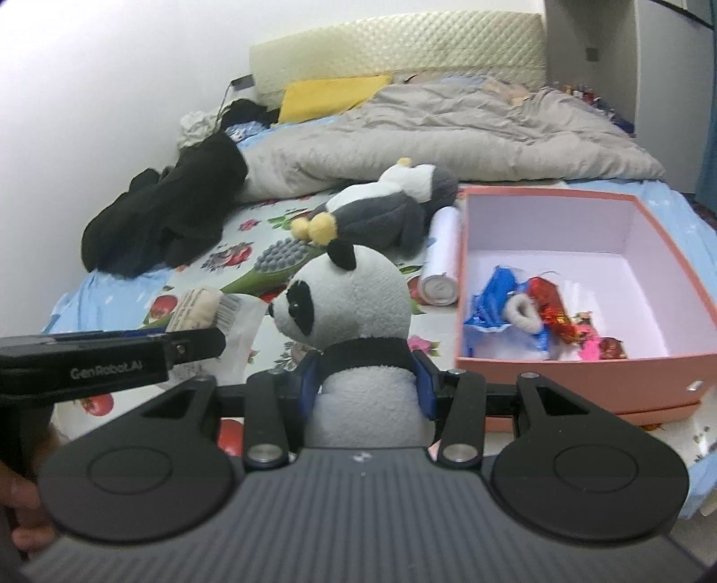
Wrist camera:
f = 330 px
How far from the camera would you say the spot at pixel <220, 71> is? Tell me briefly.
The estimated depth of the spot at pixel <220, 71> from the camera is 71.2 in.
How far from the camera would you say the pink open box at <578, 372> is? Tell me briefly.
The estimated depth of the pink open box at <578, 372> from the camera is 8.8 in.
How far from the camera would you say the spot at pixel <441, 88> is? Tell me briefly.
The estimated depth of the spot at pixel <441, 88> from the camera is 42.1 in.
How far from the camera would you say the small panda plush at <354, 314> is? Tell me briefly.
The estimated depth of the small panda plush at <354, 314> from the camera is 4.8 in.
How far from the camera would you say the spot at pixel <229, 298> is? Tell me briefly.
The estimated depth of the spot at pixel <229, 298> from the camera is 8.1 in.
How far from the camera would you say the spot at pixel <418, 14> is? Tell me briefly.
The estimated depth of the spot at pixel <418, 14> from the camera is 57.7 in.
